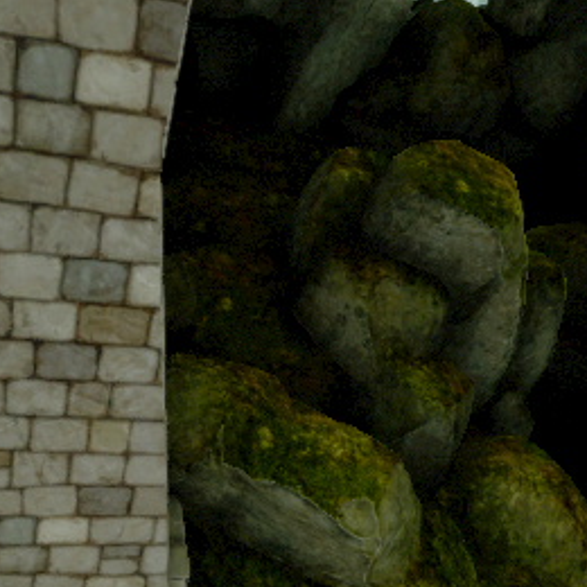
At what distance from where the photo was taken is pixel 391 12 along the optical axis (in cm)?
1565

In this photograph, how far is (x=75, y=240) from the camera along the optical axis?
4.89 meters

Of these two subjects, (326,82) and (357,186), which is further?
(326,82)

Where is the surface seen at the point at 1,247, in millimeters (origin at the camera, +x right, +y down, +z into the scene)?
(-1985, -303, 4773)

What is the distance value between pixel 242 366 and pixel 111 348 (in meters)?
3.97

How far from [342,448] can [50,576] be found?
3.54m

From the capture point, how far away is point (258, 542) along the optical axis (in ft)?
27.1

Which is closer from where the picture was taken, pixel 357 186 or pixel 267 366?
pixel 267 366

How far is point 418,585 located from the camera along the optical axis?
330 inches

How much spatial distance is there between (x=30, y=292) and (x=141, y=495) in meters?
2.18

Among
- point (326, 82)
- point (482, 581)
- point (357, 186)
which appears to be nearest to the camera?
point (482, 581)

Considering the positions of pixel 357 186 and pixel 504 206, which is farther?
pixel 357 186

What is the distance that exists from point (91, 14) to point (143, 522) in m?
4.25

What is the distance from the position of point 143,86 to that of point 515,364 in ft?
28.8

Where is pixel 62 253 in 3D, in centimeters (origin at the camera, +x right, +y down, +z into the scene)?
(-161, -26, 490)

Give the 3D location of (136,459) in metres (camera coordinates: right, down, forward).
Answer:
(-1.34, 1.40, 5.94)

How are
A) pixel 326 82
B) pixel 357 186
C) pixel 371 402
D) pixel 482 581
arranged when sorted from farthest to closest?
pixel 326 82 → pixel 357 186 → pixel 371 402 → pixel 482 581

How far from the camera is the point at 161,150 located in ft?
15.5

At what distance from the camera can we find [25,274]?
4.91 meters

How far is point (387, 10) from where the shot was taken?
15.4m

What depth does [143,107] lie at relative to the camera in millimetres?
4496

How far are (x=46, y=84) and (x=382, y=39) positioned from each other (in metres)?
13.2

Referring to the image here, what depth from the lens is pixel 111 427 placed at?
225 inches
